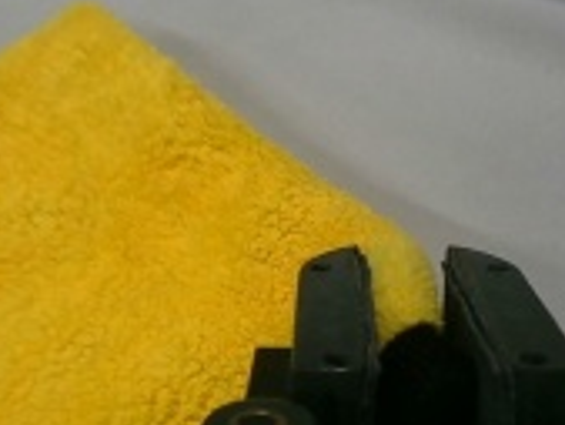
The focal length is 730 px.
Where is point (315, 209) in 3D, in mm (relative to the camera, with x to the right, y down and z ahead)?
(6, 0, 125)

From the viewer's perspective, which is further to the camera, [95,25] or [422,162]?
[95,25]

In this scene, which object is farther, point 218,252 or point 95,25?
point 95,25

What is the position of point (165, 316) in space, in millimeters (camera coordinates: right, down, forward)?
(-19, 18, 123)

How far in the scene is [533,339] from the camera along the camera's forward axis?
74 mm

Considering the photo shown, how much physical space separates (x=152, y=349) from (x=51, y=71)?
0.257 feet

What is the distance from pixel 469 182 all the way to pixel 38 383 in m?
0.087

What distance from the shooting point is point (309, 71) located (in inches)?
6.77

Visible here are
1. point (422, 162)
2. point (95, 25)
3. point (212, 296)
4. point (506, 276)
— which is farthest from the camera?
point (95, 25)

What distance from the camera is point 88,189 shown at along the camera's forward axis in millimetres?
152

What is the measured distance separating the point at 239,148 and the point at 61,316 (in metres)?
0.045

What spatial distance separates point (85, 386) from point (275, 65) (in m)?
0.091

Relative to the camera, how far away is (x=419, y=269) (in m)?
0.105

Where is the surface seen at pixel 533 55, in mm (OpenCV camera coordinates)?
(55, -34, 157)

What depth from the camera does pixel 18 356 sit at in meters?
0.128

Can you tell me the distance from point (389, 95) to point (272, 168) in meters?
0.040

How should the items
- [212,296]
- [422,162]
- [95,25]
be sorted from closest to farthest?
[212,296], [422,162], [95,25]

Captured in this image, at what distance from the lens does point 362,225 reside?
11.9 centimetres

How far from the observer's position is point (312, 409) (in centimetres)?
7.1

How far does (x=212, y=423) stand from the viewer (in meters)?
0.066

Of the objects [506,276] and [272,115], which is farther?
[272,115]

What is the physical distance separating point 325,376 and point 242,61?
122 mm

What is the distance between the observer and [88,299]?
13.3 centimetres
